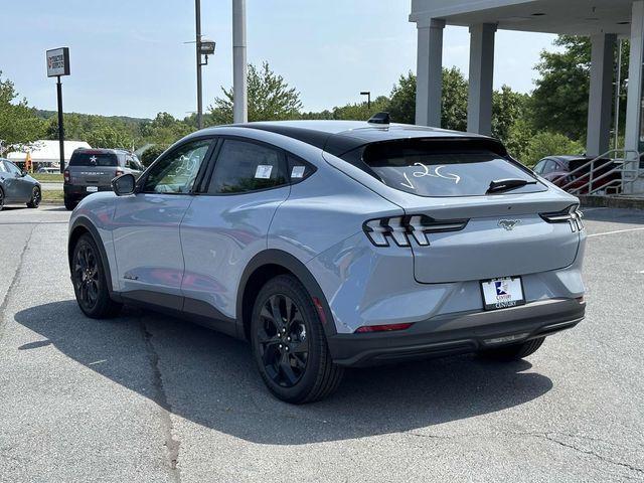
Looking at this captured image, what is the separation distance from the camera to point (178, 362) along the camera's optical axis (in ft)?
19.0

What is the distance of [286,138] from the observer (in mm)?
5254

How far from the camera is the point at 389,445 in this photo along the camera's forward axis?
13.7ft

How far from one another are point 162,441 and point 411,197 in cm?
187

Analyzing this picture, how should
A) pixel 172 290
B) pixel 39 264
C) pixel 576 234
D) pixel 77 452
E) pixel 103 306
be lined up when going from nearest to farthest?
pixel 77 452 < pixel 576 234 < pixel 172 290 < pixel 103 306 < pixel 39 264

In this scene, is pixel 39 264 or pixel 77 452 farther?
pixel 39 264

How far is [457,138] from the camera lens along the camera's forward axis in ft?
16.6

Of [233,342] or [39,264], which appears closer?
[233,342]

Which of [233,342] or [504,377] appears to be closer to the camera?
[504,377]

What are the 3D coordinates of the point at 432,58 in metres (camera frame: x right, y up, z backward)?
(3.88, 6.42, -28.20)

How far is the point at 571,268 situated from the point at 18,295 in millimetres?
5878

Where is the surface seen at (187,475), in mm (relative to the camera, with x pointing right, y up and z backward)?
(-635, -1106, -3791)

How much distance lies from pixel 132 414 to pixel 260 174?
5.70 feet

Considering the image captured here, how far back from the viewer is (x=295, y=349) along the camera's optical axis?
474cm

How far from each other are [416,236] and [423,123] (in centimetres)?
2478

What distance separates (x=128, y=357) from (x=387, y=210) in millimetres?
2605

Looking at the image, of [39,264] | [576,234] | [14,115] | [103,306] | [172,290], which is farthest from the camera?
[14,115]

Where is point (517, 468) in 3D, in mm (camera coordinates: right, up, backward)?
(939, -1089, -3848)

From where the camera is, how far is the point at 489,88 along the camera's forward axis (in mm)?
31156

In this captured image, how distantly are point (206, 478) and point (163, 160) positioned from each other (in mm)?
3269

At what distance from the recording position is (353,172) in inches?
185

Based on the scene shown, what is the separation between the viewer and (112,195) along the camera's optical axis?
22.6ft

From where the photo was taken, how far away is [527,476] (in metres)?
3.75
